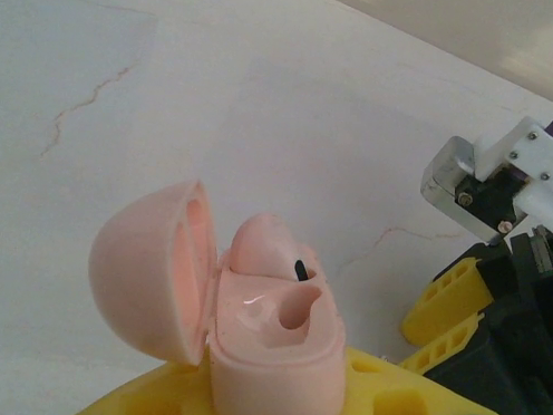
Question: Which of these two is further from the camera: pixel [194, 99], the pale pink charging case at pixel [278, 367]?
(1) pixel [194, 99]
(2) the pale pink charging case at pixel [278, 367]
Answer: 1

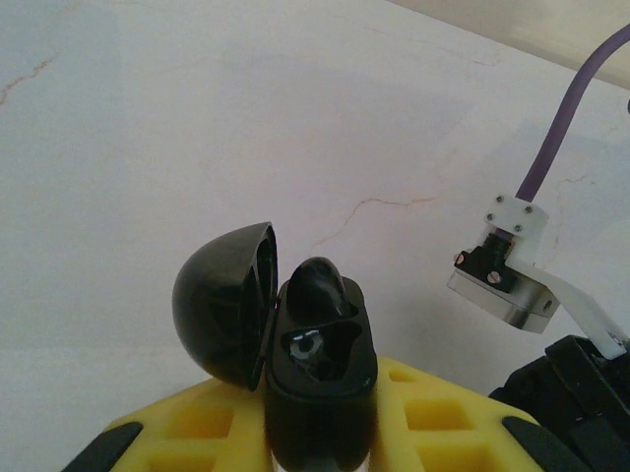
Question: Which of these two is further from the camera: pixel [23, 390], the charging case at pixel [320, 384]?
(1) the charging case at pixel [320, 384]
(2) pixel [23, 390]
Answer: 2

